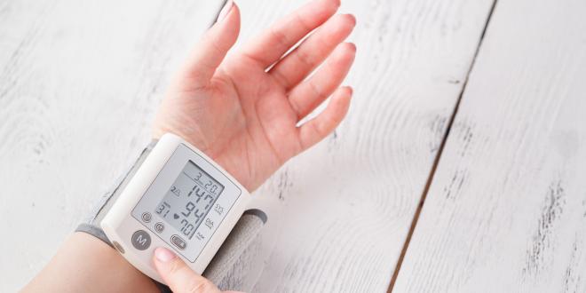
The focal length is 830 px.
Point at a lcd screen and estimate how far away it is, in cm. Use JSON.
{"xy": [189, 199], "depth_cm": 54.9}
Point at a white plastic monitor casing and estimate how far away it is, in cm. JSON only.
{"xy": [135, 193], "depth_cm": 52.9}
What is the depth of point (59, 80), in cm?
65.6
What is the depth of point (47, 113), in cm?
64.6
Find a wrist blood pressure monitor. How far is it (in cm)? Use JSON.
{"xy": [174, 207], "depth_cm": 54.3}
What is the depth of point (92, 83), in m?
0.656
